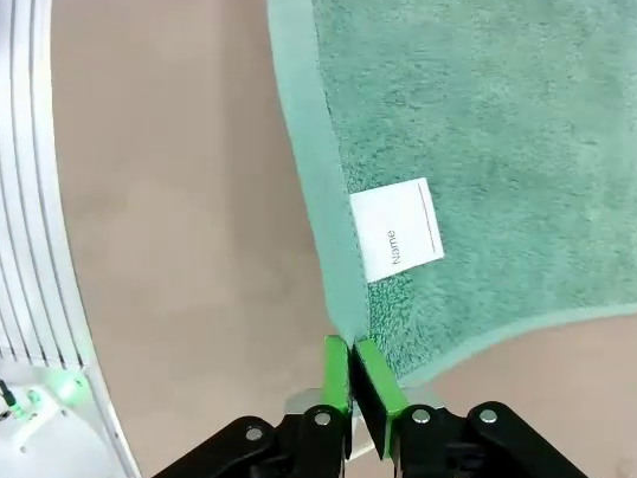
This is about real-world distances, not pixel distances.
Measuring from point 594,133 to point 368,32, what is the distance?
113 mm

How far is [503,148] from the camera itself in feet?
0.566

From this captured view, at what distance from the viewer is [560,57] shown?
16.0 cm

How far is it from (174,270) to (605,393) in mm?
271

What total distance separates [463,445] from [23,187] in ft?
1.467

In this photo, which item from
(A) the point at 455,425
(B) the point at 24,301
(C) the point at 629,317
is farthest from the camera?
(B) the point at 24,301

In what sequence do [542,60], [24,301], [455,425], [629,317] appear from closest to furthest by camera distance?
[455,425]
[542,60]
[629,317]
[24,301]

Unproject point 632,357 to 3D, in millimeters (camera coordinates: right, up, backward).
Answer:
(195, -72, -208)

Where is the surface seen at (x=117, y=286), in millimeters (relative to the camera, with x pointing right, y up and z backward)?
(-114, -26, -225)

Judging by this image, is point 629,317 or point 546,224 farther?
point 629,317

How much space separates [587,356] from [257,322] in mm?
192

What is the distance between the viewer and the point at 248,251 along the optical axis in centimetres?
21.1

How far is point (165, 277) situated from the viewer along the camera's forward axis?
0.220 meters

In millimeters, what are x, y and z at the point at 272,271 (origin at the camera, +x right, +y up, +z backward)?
(-23, -16, -213)

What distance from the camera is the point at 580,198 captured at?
0.569 feet

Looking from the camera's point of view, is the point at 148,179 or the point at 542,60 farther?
the point at 148,179

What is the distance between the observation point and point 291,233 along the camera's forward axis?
20.7 cm

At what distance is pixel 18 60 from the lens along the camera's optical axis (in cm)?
32.7

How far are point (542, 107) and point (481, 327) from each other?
107 millimetres

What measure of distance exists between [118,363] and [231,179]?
141mm

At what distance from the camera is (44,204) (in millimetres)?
367

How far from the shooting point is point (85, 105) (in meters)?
0.197

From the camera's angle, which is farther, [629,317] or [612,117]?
[629,317]
